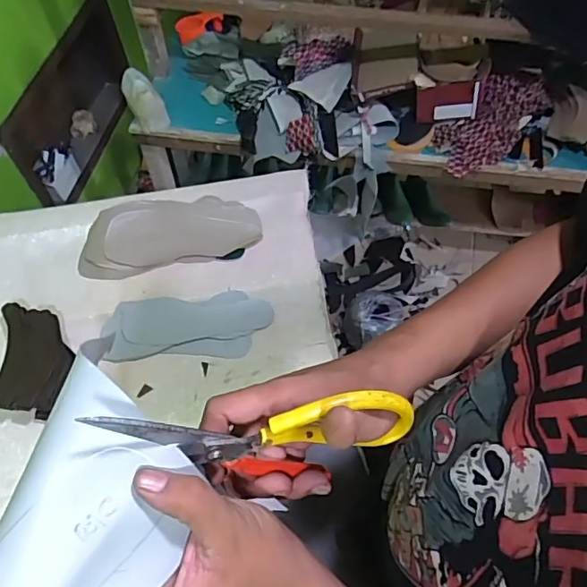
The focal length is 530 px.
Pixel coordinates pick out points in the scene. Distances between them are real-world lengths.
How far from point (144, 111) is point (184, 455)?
3.458 ft

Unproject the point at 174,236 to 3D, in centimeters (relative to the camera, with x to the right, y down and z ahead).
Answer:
(-20.5, -9.7, 90.7)

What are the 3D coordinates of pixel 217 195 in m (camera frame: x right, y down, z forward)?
(-0.136, -0.176, 0.952)

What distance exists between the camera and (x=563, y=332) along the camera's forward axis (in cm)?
29.9

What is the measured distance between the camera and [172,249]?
0.906m

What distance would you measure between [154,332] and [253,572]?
58.9 centimetres

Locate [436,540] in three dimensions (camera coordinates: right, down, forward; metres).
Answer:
(0.098, 0.170, 0.365)

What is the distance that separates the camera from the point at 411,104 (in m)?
1.205

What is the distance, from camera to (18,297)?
87.6 centimetres

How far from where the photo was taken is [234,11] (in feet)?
3.547

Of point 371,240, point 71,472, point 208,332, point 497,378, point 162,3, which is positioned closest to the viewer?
point 71,472

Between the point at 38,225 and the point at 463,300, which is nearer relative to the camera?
the point at 463,300

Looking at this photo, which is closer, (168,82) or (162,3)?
(162,3)

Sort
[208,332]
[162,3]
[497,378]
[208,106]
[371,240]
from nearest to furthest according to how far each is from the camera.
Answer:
[497,378]
[208,332]
[162,3]
[208,106]
[371,240]

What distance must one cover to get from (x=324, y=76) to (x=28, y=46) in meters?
0.719

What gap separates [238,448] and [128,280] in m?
0.635

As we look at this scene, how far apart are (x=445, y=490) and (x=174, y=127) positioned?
42.05 inches

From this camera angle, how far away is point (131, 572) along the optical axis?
0.280 metres

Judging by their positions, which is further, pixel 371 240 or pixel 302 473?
pixel 371 240

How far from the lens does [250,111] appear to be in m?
1.205

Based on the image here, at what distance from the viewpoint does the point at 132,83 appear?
1.174 metres

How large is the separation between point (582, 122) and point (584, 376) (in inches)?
40.68

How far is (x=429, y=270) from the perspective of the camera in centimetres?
169.2
